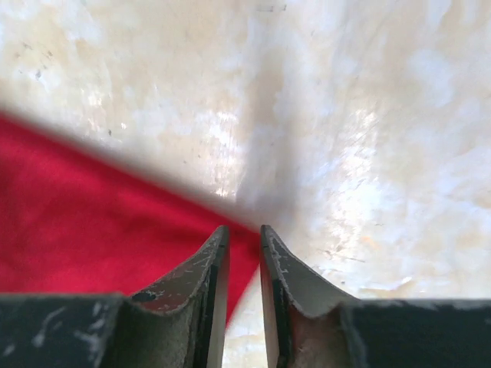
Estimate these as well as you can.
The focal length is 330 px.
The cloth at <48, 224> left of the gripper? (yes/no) Yes.
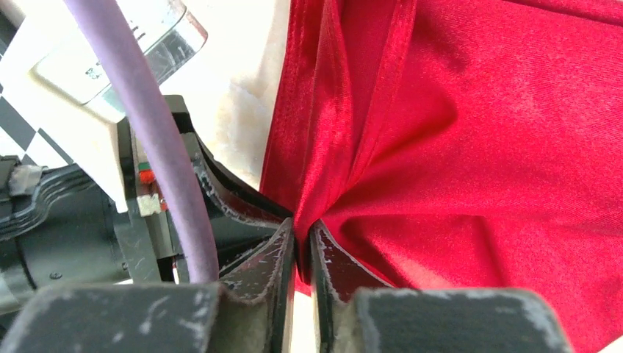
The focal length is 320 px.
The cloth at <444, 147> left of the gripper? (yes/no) No.
